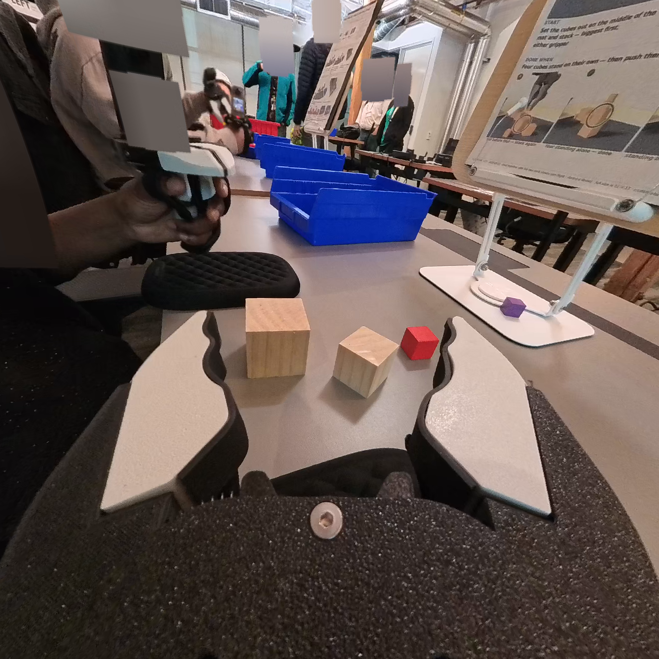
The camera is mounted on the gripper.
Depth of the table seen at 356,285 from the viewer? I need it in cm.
41.3cm.
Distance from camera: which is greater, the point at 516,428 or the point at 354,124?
The point at 354,124.
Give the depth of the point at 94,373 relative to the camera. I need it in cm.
22.8cm.
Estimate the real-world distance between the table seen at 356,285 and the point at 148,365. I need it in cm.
34.7cm.
